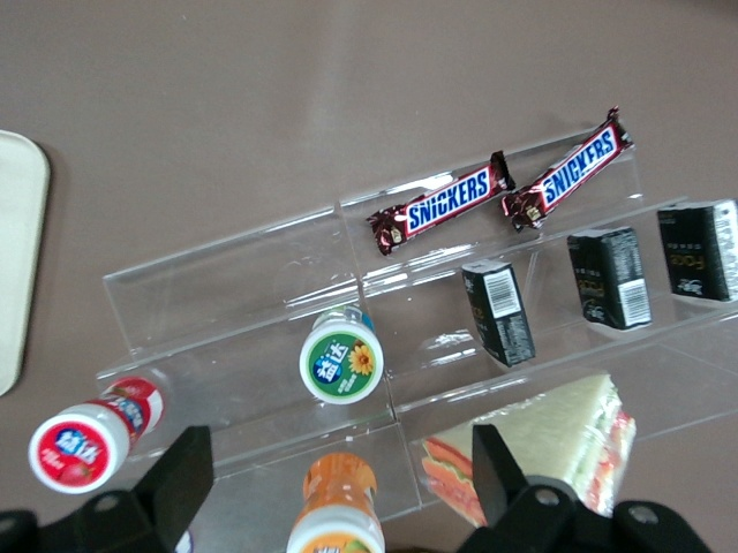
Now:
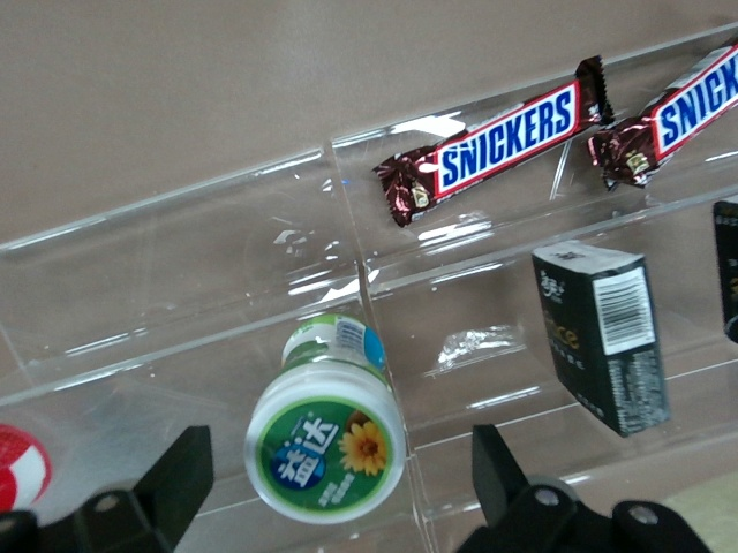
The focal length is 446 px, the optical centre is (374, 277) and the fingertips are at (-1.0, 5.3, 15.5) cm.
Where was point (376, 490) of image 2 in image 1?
[368, 383]
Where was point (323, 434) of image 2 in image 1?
[340, 352]
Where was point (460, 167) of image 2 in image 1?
[420, 217]
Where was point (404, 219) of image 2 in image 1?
[386, 250]
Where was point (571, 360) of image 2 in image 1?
[482, 326]
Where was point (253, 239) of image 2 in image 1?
[289, 265]
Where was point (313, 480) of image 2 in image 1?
[335, 378]
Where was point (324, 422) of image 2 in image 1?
[341, 345]
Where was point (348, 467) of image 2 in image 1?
[353, 370]
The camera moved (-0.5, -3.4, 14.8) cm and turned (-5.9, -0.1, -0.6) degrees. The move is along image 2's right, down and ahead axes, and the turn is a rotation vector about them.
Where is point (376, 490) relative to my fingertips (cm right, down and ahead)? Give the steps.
Same point in image 1: (368, 383)
Lens distortion: small
Without the rotation = (368, 383) rotated by (5.9, 0.1, 0.6) degrees = (368, 335)
Parallax in y = 335 − 490 = -155 px
Pixels from centre = 335 − 277 = 58 px
Depth = (focal length × move down − pixels from centre × move ahead) / parallax = (446 × (-3.4) − 58 × 14.8) / (-155) = (-1516.4 − 858.4) / (-155) = -2374.8 / (-155) = 15.3 cm
Right of the camera = (x − centre x) × depth / focal length = (376 − 374) × 15.3 / 446 = 0.1 cm
Down from the camera = (y − centre y) × depth / focal length = (490 − 277) × 15.3 / 446 = 7.3 cm
Offset = (right, down, depth) − fingertips = (0.1, 7.3, 15.3) − (-1.0, 5.3, 15.5) = (1.1, 2.0, -0.2) cm
Between the fingers? no
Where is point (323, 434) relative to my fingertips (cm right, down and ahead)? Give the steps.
Same point in image 1: (340, 352)
Lens distortion: small
Without the rotation = (340, 352) rotated by (5.9, 0.1, 0.6) degrees = (341, 305)
Parallax in y = 305 − 434 = -129 px
Pixels from centre = 305 − 277 = 28 px
Depth = (focal length × move down − pixels from centre × move ahead) / parallax = (446 × (-3.4) − 28 × 14.8) / (-129) = (-1516.4 − 414.4) / (-129) = -1930.8 / (-129) = 15.0 cm
Right of the camera = (x − centre x) × depth / focal length = (323 − 374) × 15.0 / 446 = -1.7 cm
Down from the camera = (y − centre y) × depth / focal length = (434 − 277) × 15.0 / 446 = 5.3 cm
Offset = (right, down, depth) − fingertips = (-1.7, 5.3, 15.0) − (-1.0, 5.3, 15.5) = (-0.7, 0.0, -0.5) cm
Between the fingers? yes
